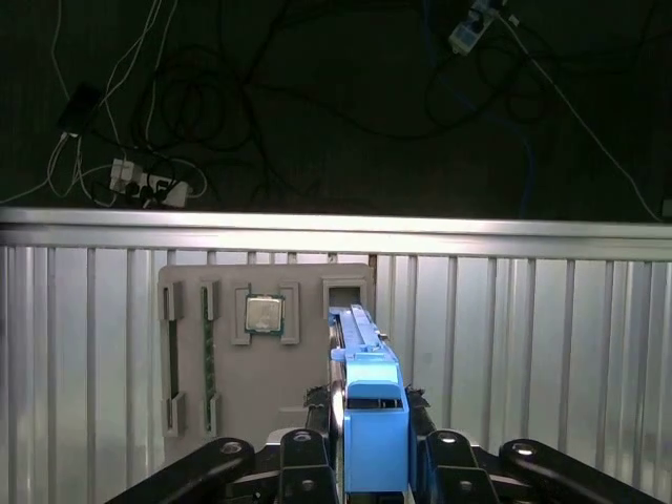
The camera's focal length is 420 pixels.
Which is the more distant of pixel (161, 481) and the grey tray near (264, 389)?
The grey tray near (264, 389).
Looking at this photo, what's the depth of the ribbed counter near (526, 348)? Use inches.
~16.4 in.
Which is more close to camera, pixel (543, 464) or the disk near (362, 341)?
Pixel (543, 464).
Does the camera see pixel (13, 192) from a shorter distance than pixel (153, 369)? Return a boolean.
False
Roughly how far is pixel (13, 192) from pixel (161, 481) in the actual scene? Use inches.
~58.8 in.
Guess how far pixel (628, 255) is from the lens. Use inches.
~16.3 in.
Which is nearer to the camera, would you say: pixel (146, 334) or pixel (122, 112)?
Pixel (146, 334).
